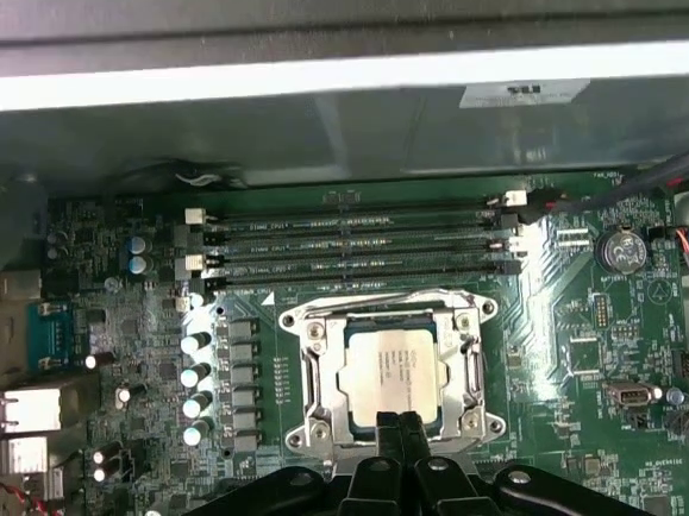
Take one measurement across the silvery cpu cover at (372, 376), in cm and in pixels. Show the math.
Physical size ≈ 8.3 cm
Endpoints: (302, 382), (482, 367)
Size in pixels = √((482 - 302)² + (382 - 367)²) = 181 px
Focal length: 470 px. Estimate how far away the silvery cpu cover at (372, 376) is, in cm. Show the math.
Distance = focal length · physical size / size in pixels = 470 · 8.3 / 181 = 21.6 cm
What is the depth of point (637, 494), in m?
0.220
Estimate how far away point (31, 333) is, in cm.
20.7
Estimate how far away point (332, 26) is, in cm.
7.7
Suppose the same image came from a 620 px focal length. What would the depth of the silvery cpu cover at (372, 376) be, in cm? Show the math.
Distance = focal length · physical size / size in pixels = 620 · 8.3 / 181 = 28.4 cm
